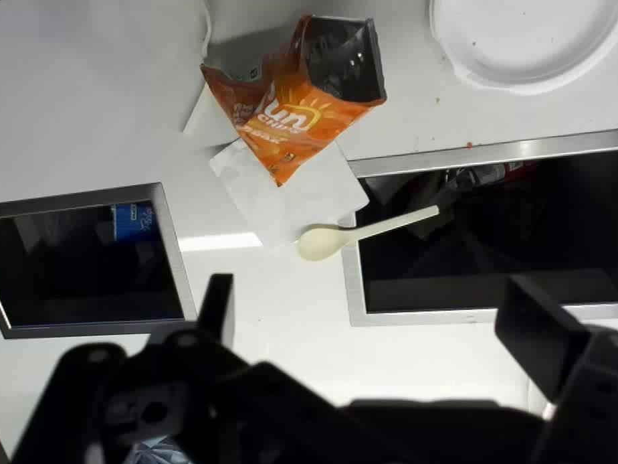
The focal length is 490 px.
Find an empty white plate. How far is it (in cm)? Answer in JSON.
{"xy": [530, 39], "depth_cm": 40.1}
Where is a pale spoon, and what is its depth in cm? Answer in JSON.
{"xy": [320, 245], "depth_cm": 51.0}
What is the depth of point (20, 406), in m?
0.732
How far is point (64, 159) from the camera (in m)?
0.543
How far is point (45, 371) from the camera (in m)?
0.689
